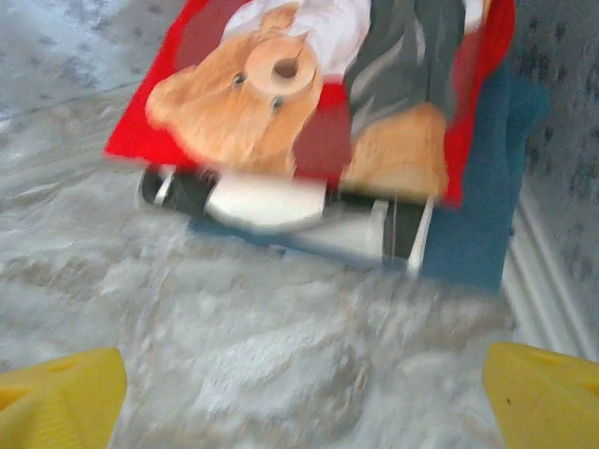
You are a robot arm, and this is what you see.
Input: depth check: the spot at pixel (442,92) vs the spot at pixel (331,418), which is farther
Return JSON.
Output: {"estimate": "spot at pixel (331,418)"}
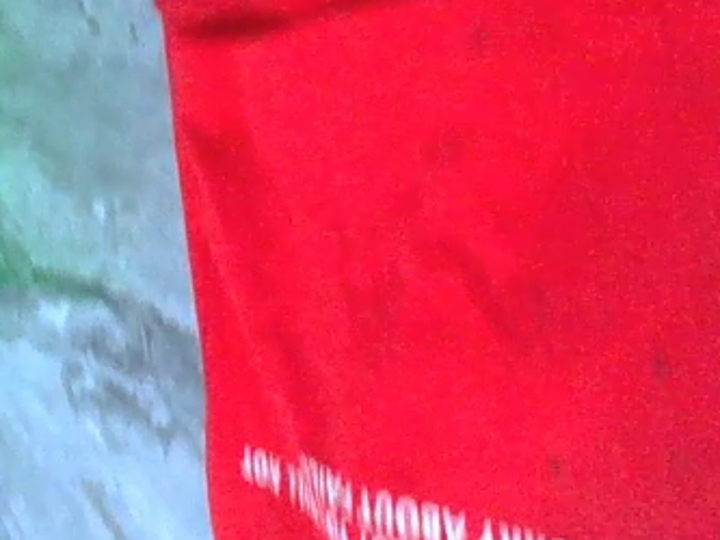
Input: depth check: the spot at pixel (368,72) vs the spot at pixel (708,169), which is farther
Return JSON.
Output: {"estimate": "spot at pixel (368,72)"}
